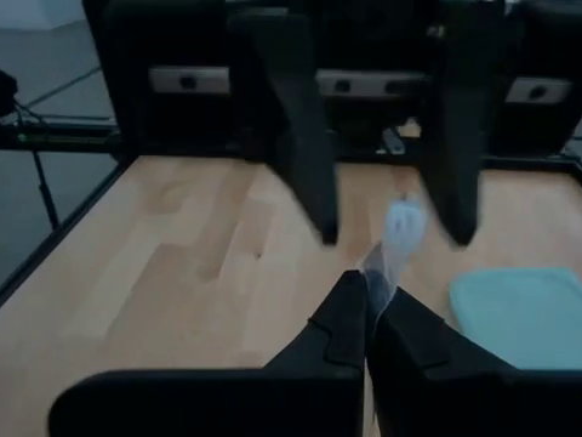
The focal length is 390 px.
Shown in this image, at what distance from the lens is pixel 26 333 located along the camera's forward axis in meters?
0.388

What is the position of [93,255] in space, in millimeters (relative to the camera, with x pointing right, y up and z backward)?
(-228, -43, -478)

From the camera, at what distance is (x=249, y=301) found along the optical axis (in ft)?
1.351

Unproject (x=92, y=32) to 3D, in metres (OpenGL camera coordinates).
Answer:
(-0.277, 0.262, -0.576)

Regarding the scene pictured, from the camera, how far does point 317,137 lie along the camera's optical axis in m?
0.120

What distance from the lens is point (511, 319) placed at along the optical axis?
0.372 metres

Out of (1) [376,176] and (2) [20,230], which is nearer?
(1) [376,176]

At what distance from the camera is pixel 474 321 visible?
373mm

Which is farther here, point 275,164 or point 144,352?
point 144,352

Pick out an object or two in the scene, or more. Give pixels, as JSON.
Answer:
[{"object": "clear bag", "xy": [397, 233]}]

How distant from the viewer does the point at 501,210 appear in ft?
1.769

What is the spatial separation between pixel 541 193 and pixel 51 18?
5089 millimetres

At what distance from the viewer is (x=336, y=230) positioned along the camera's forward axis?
0.112 metres

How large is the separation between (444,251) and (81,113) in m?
2.781

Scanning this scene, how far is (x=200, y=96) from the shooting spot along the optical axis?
16.4 centimetres

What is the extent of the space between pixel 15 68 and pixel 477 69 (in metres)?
4.224

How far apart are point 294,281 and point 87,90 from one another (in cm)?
315.5
